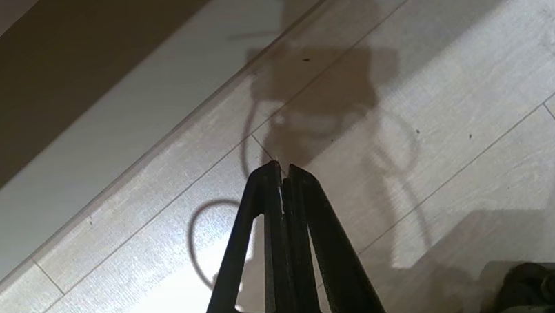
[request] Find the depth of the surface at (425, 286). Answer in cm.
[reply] 55.5 cm
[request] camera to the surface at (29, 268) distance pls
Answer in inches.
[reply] 20.6 in
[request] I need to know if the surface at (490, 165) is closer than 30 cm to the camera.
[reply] no
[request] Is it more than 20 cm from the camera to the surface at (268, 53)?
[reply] yes
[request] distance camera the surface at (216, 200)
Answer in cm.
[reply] 53.8 cm
